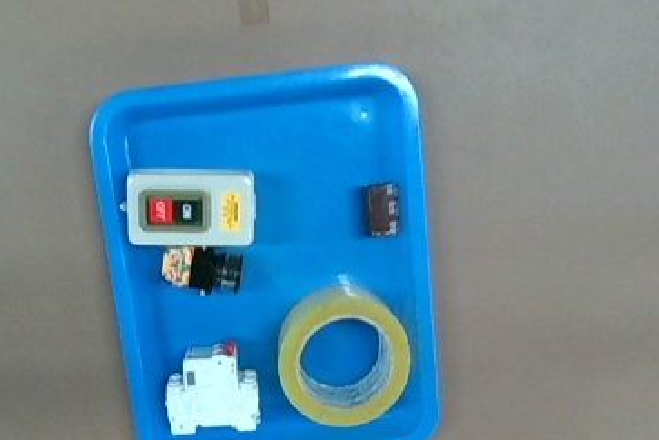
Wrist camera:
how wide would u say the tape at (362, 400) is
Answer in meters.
0.116 m
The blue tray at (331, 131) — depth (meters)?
0.589 m
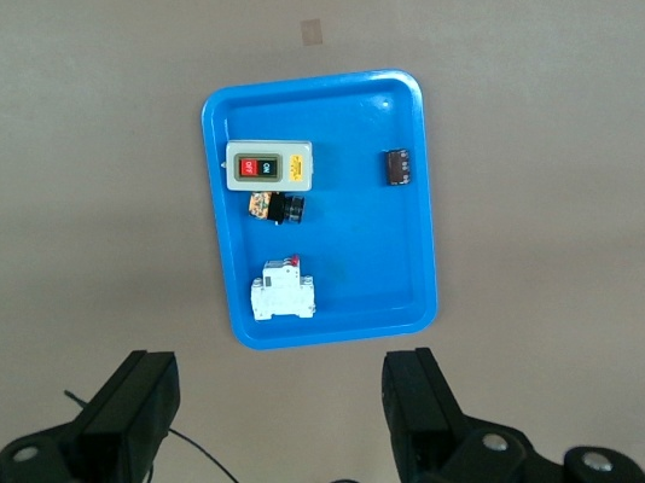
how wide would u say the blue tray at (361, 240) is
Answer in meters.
0.262 m
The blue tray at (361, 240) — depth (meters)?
0.611 m
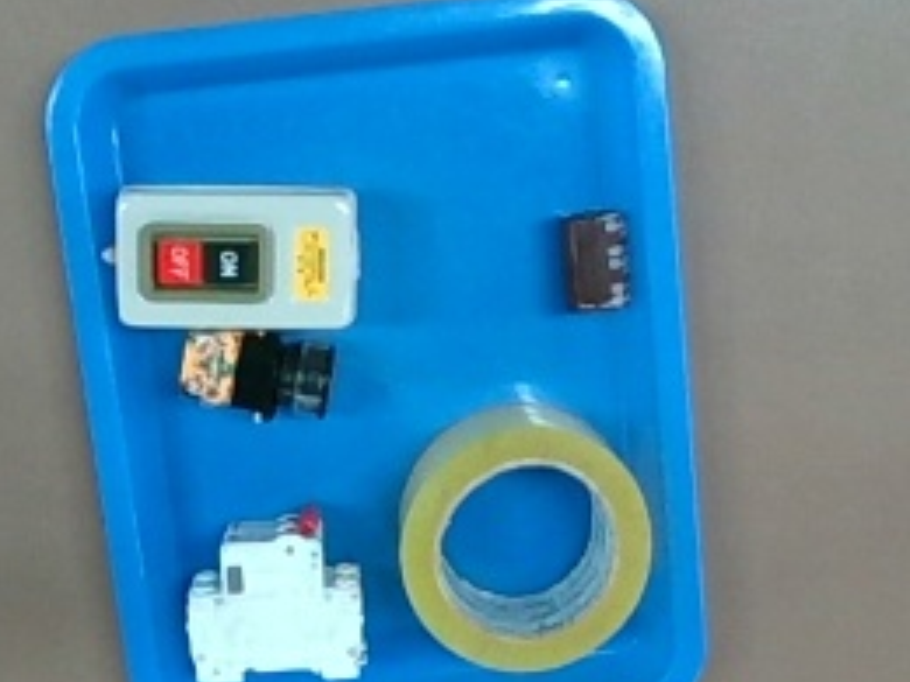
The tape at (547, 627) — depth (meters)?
0.608 m
